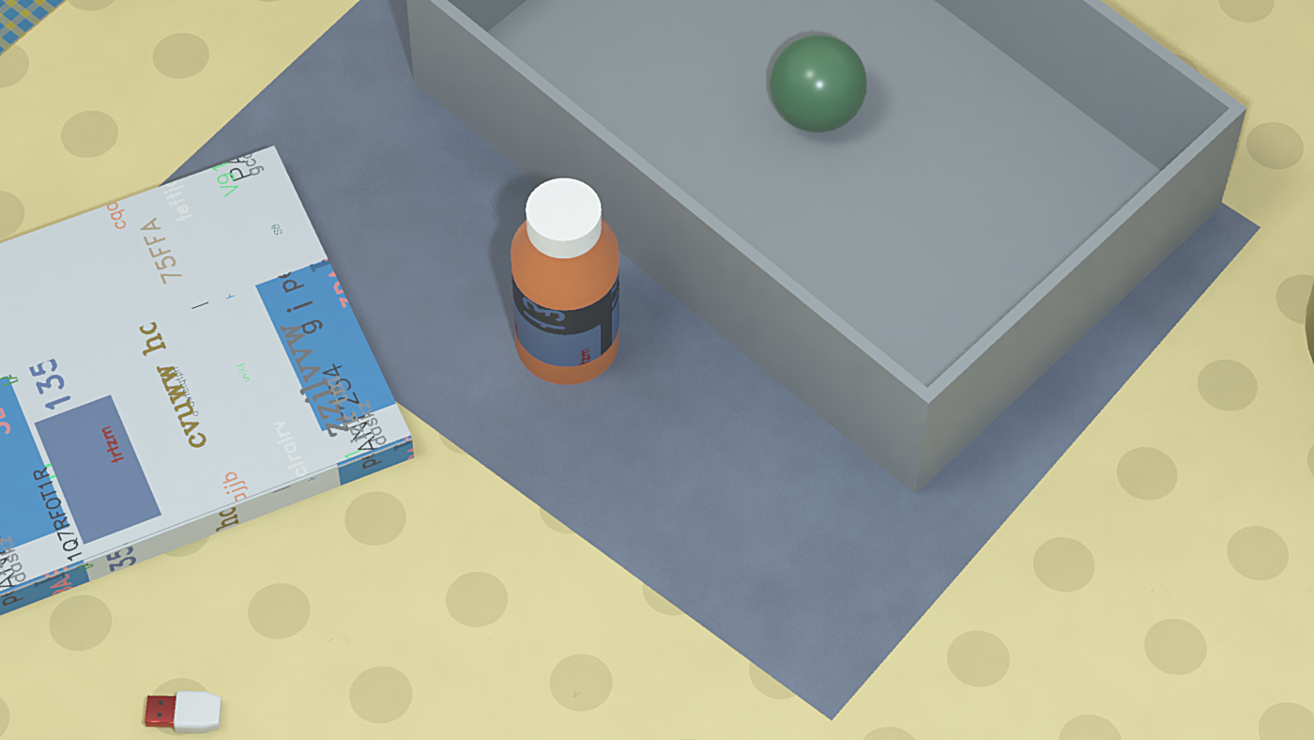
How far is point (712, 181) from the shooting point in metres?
1.487

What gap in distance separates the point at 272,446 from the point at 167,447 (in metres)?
0.043

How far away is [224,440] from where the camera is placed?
1402 millimetres

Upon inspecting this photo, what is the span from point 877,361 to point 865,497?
7.8 cm

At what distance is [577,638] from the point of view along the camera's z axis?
4.517 feet

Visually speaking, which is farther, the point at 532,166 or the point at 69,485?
the point at 532,166

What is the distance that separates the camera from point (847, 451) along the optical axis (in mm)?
1422

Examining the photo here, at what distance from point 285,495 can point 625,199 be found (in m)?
0.189

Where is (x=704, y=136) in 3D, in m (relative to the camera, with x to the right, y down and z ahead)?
(0.021, -0.103, 1.499)

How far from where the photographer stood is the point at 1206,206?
146.9 cm

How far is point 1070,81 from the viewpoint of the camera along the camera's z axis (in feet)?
4.917

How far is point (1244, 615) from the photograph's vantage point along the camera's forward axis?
54.50 inches

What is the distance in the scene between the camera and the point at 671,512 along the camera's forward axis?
1406mm

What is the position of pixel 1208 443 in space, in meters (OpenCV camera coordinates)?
(0.231, 0.031, 1.425)

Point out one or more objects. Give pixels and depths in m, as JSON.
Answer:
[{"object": "bottle", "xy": [565, 285], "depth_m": 1.374}, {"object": "ball", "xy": [817, 84], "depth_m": 1.467}]

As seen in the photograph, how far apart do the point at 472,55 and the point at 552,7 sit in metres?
0.094

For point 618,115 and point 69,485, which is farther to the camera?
point 618,115
